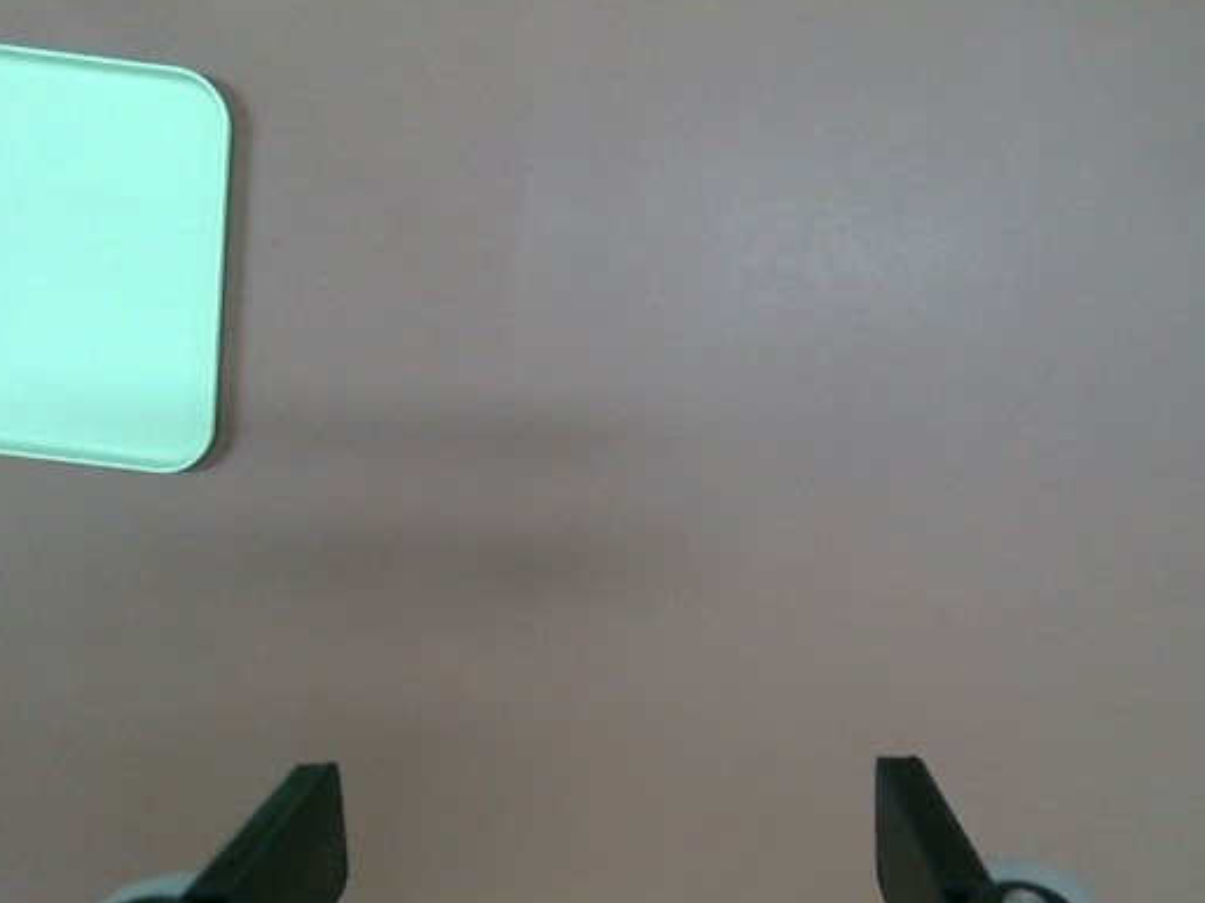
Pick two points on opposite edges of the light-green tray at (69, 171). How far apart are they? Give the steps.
Physical size ≈ 26.5 cm
Edges: (55, 456), (75, 57)
Size in the image = √((75 - 55)² + (456 - 57)²) = 400 px
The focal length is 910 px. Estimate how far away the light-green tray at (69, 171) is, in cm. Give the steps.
Distance = focal length · physical size / size in the image = 910 · 26.5 / 400 = 60.3 cm
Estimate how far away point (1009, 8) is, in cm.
58.0
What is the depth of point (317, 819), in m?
0.14
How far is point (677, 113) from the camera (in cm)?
58.9
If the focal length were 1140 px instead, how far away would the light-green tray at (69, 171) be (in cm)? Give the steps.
Distance = focal length · physical size / size in the image = 1140 · 26.5 / 400 = 75.5 cm
